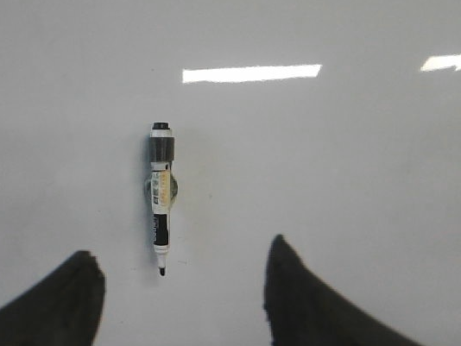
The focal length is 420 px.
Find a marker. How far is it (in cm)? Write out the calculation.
Pixel: (162, 141)
Endpoints: (161, 122), (161, 274)
Size in the image = 274 - 122 = 152 px
Physical size ~ 13.6 cm
Distance from the camera = focal length * physical size / size in the image = 420 * 13.6 / 152 = 37.6 cm
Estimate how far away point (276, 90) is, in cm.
38.5
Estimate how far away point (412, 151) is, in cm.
40.5
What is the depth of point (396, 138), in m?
0.401
